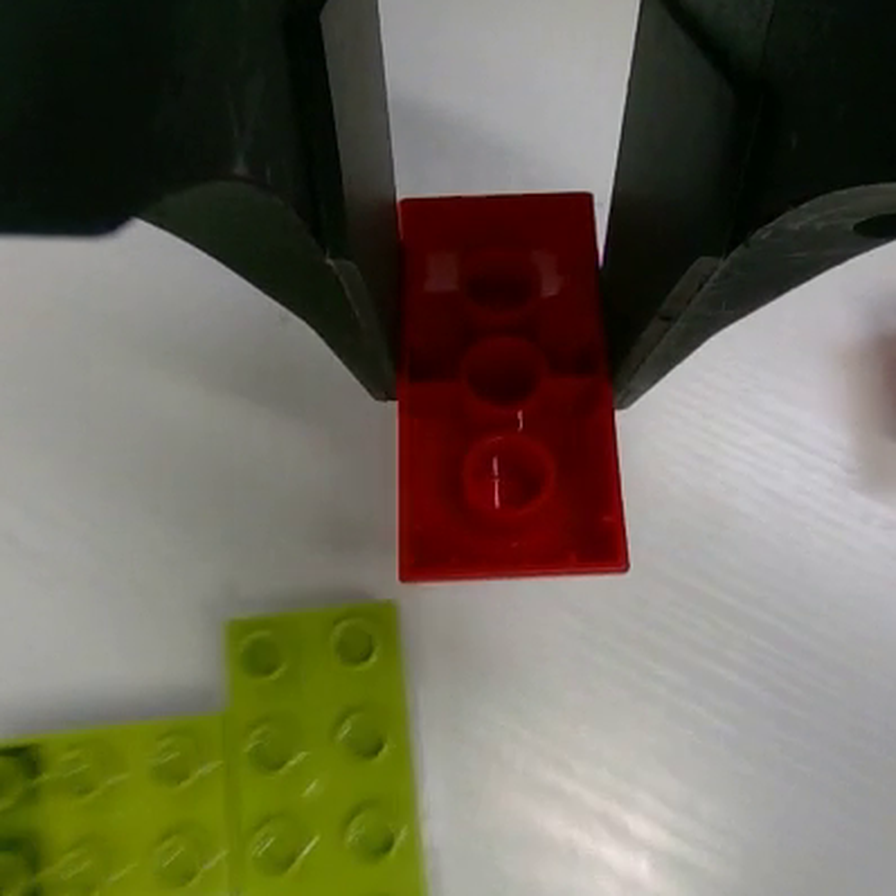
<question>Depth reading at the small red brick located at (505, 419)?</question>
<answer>0.131 m</answer>
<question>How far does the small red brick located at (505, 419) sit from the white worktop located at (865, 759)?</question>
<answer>0.103 m</answer>
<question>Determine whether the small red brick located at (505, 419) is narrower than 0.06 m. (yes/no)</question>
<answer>Yes</answer>
